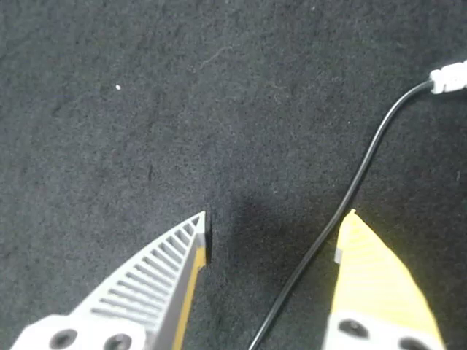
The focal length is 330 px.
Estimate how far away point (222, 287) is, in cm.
14.3
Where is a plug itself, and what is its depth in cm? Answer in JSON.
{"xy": [450, 76], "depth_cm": 12.5}
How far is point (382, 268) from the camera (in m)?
0.095
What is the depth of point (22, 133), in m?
0.153
